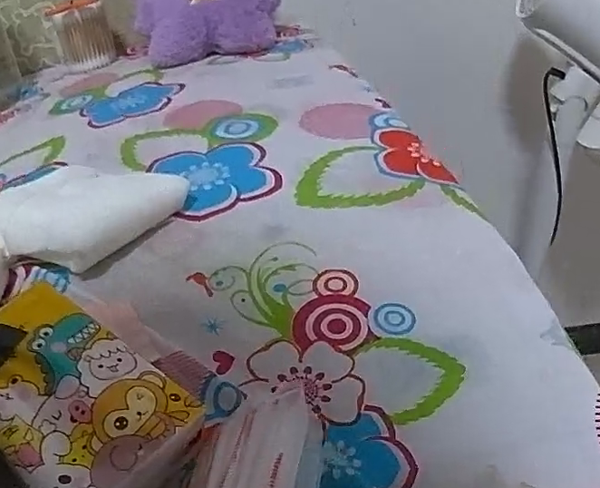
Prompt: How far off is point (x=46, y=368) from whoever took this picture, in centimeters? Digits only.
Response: 14.3

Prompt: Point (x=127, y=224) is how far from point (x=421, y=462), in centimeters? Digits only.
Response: 15.8

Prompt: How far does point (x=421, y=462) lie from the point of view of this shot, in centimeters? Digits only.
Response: 14.6

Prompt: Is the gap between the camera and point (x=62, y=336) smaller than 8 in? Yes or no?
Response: yes

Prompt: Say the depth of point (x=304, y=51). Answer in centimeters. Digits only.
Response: 49.6

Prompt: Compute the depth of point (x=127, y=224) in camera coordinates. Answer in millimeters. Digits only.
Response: 236

